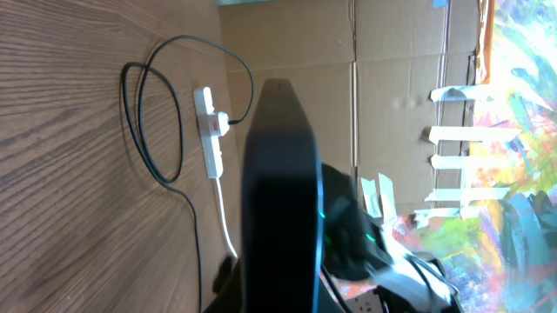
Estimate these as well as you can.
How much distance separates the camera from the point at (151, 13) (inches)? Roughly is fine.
17 in.
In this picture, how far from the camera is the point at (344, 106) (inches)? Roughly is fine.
40 in.
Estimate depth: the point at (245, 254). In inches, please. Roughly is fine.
2 in.
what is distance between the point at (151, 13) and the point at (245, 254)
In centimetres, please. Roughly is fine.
49 cm.
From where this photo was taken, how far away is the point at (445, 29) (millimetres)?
928 mm.
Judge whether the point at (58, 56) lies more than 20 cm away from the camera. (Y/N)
Y.
